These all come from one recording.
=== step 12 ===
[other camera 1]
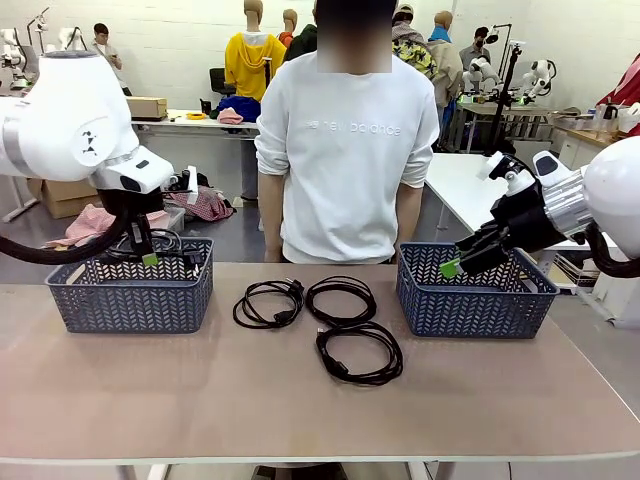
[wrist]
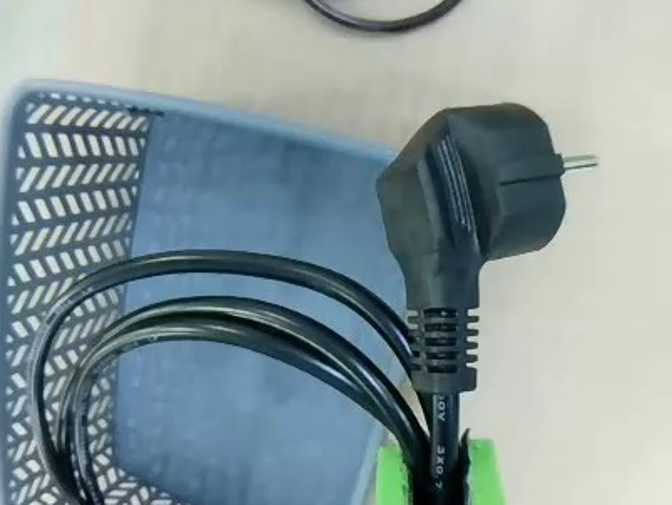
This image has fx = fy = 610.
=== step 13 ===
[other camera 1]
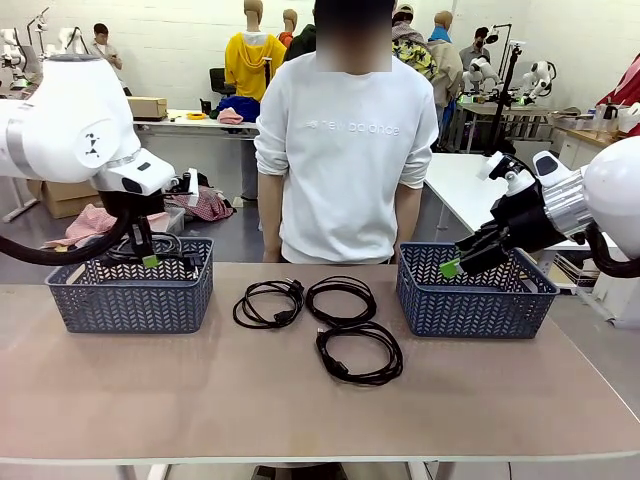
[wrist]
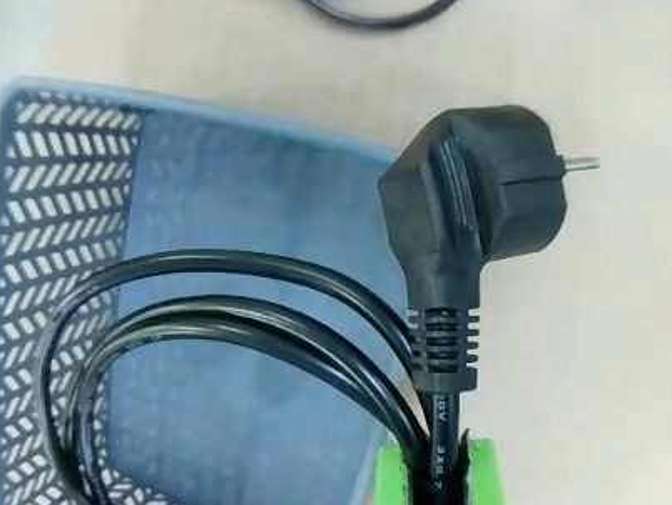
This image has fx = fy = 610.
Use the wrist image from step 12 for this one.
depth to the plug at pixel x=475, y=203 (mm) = 126
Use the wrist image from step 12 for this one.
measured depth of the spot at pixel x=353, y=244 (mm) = 356
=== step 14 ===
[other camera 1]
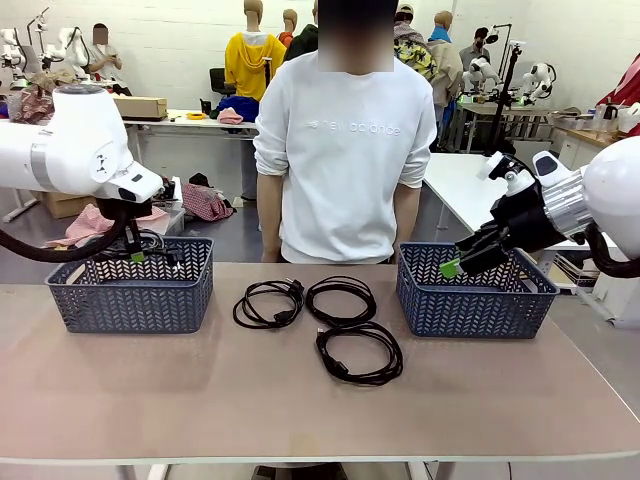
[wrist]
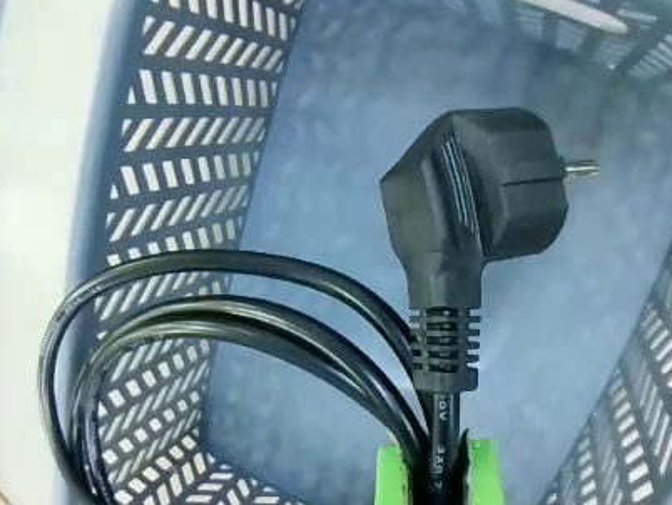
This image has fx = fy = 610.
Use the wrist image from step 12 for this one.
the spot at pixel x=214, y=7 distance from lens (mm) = 362
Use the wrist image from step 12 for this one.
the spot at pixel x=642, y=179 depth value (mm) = 305
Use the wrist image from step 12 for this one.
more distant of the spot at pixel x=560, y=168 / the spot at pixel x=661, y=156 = spot at pixel x=661, y=156
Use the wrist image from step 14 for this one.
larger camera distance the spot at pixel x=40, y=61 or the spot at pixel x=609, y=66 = spot at pixel x=40, y=61
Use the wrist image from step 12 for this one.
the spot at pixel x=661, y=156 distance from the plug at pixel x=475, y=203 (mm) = 233
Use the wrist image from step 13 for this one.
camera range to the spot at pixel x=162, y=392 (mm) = 407
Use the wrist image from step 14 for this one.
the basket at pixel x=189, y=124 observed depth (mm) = 238
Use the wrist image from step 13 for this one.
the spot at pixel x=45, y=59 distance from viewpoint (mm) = 397
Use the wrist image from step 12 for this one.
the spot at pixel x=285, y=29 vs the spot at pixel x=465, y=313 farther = spot at pixel x=285, y=29
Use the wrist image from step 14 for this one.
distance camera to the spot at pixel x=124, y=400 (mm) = 266
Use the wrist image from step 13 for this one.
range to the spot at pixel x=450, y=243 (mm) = 125
